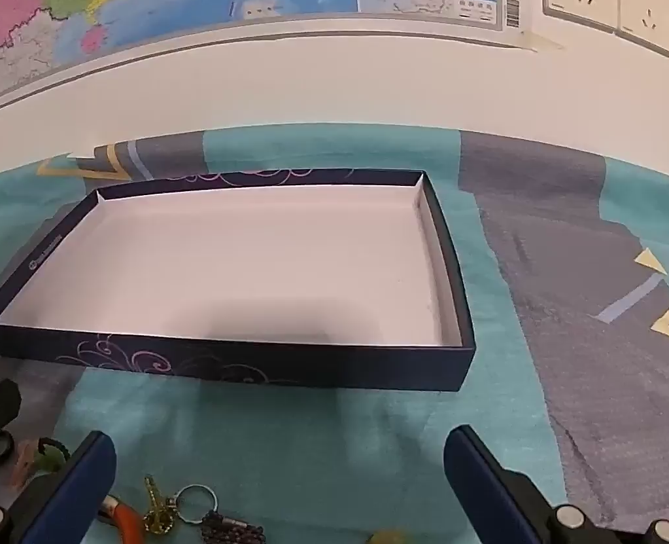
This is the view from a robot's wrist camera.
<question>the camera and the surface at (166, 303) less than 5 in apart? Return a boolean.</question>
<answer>False</answer>
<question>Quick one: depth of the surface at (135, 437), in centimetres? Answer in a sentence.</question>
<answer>From where the picture was taken, the surface at (135, 437) is about 16.2 cm away.</answer>
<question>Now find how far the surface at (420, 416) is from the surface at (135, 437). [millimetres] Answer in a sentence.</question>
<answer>Taking depth into account, the surface at (135, 437) and the surface at (420, 416) are 137 mm apart.</answer>
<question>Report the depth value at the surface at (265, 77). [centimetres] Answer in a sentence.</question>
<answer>The surface at (265, 77) lies at roughly 36.0 cm from the camera.</answer>
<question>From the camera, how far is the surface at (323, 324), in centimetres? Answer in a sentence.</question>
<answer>Seen from the camera, the surface at (323, 324) lies at a depth of 22.2 cm.</answer>
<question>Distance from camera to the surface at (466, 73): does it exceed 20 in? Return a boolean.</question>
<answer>False</answer>
